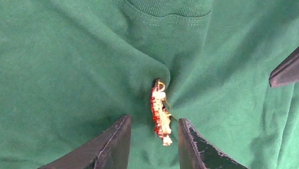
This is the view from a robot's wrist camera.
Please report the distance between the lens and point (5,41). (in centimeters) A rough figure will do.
13 centimeters
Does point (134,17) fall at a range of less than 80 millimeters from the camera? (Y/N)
N
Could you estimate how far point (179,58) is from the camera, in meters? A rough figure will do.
0.18 meters
